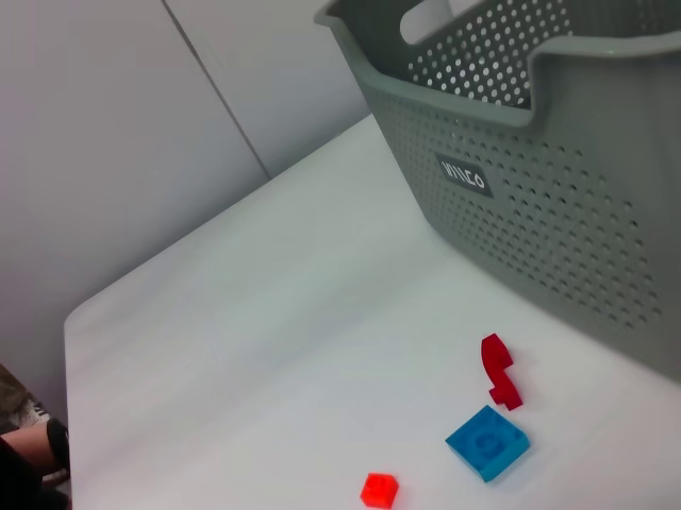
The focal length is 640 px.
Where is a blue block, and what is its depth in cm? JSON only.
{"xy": [487, 441], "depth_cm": 34.6}
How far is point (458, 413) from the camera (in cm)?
38.1
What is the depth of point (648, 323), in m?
0.31
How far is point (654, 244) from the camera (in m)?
0.27
